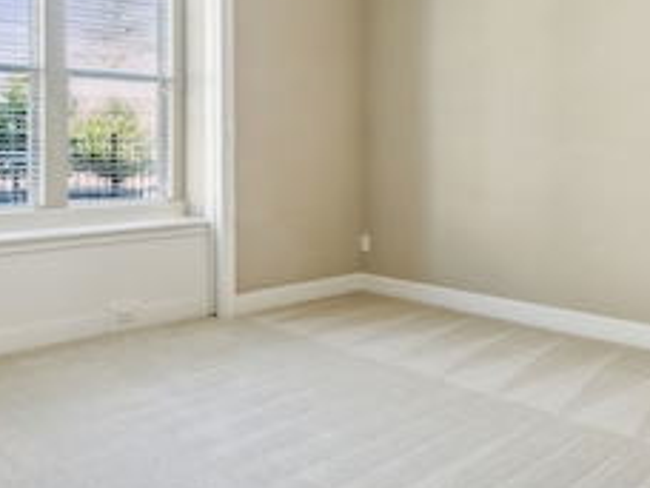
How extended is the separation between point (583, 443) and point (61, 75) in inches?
126

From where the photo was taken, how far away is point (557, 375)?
362 centimetres

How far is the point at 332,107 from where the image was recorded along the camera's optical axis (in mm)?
5117

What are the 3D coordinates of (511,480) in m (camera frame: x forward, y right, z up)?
(2.54, 0.62, -0.76)

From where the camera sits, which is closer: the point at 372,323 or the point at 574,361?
the point at 574,361

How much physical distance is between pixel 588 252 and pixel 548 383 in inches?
42.5

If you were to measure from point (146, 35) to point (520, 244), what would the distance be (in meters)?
2.68

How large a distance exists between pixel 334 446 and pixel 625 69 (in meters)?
2.66

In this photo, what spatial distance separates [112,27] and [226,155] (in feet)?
3.43

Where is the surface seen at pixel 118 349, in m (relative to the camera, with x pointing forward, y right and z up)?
(3.91, -1.10, -0.53)

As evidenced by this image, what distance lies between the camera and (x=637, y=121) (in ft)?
13.0

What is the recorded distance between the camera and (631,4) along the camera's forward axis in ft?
12.8

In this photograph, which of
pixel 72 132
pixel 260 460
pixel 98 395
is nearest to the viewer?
pixel 260 460

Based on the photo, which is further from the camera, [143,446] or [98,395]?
[98,395]

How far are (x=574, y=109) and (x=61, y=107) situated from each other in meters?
2.98

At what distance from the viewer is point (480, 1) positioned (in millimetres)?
4536

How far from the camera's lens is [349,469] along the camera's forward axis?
2.61 meters

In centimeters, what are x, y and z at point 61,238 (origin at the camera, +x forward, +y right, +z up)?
(392, -144, 5)

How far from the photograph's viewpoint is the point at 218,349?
3963 mm

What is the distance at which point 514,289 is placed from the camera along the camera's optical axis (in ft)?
15.2

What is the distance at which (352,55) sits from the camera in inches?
205

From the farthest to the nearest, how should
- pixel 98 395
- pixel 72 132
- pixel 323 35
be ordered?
1. pixel 323 35
2. pixel 72 132
3. pixel 98 395
